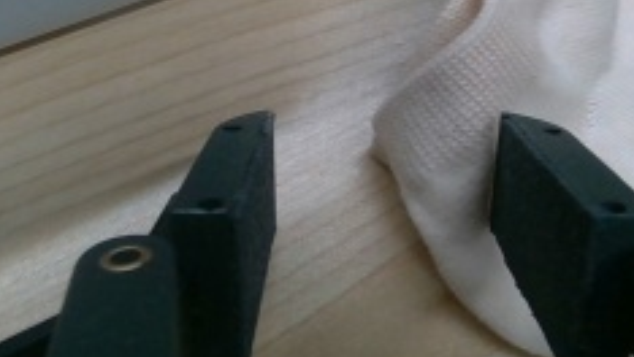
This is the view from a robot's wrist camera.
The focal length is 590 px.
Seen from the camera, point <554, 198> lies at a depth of 0.077 metres.
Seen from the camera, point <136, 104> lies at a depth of 0.124 metres.
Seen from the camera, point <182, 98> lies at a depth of 0.126 metres.
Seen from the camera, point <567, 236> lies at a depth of 0.074 metres.
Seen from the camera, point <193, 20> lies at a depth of 0.134 metres.
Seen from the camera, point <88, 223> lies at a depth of 0.113 metres.
